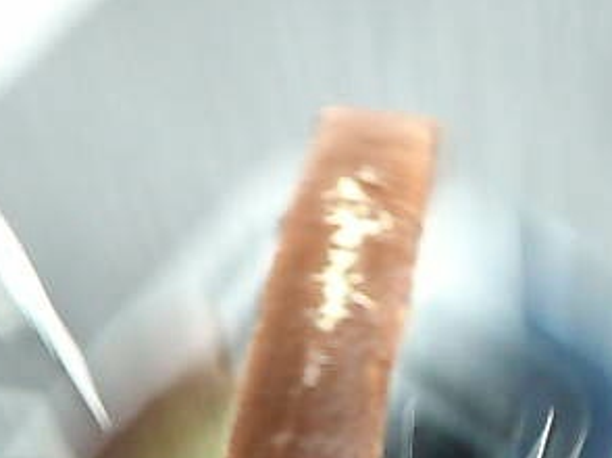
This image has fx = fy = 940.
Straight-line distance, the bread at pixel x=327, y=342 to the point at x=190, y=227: 52.3 centimetres.
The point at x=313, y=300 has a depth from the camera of 10.1 centimetres.
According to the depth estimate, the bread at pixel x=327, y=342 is 9.8 centimetres from the camera.
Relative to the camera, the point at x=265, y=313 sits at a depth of 10.3 centimetres.
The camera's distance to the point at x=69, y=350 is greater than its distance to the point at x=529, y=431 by 26.6 centimetres.
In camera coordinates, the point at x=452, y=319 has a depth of 33.5 centimetres.
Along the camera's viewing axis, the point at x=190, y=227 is 61.6 centimetres out.
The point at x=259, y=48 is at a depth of 70.1 centimetres.
